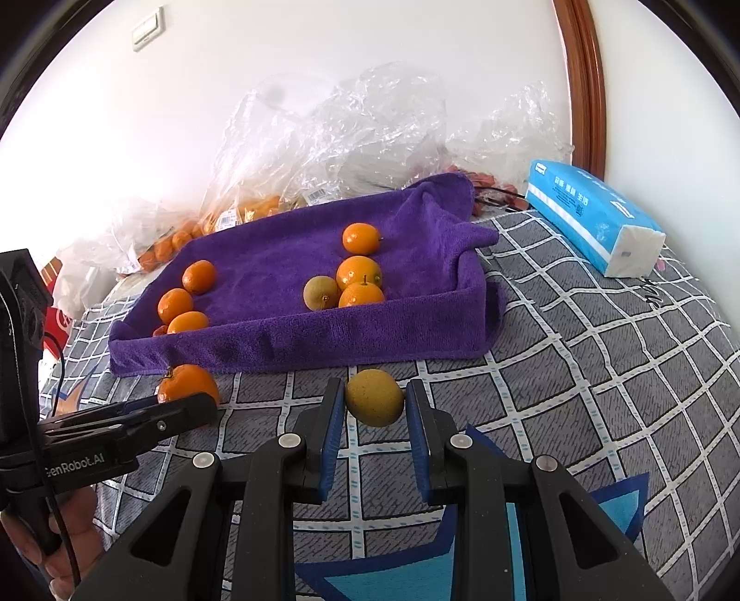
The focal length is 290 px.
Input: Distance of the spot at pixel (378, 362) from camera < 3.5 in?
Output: No
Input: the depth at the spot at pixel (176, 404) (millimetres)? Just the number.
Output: 117
